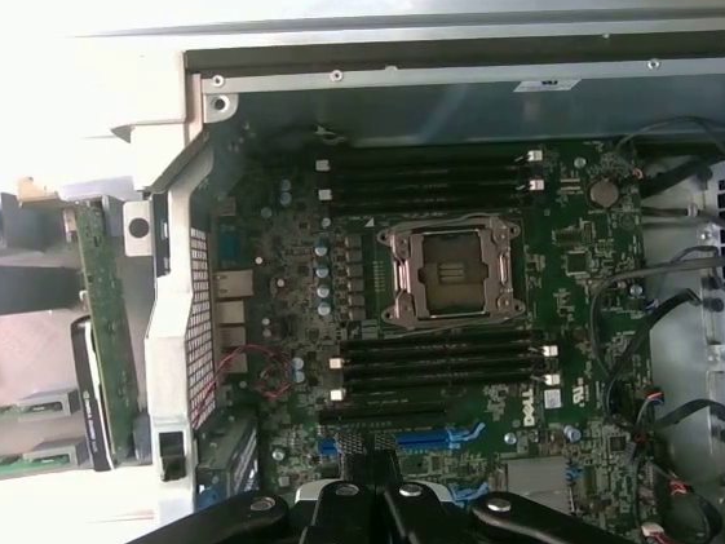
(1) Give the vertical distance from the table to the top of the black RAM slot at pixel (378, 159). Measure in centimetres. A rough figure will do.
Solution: 2 centimetres
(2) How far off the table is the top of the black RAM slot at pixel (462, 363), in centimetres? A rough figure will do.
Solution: 2 centimetres
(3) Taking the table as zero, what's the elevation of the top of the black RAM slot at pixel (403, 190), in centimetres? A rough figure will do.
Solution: 2 centimetres
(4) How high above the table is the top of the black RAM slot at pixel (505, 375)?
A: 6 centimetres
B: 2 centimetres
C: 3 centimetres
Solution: B
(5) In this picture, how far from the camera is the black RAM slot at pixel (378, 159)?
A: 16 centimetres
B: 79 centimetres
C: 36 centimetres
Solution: C
